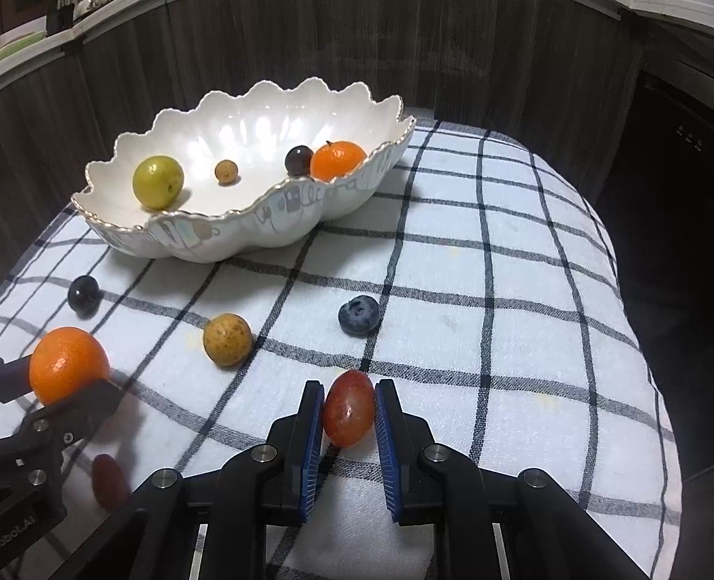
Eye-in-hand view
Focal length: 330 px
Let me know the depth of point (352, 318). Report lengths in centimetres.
Point (352, 318) sits about 16.8 cm away.

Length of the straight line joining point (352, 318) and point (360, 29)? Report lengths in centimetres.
roughly 60.2 cm

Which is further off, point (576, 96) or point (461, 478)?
That would be point (576, 96).

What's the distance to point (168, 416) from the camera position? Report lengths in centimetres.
I'd estimate 13.9 cm.

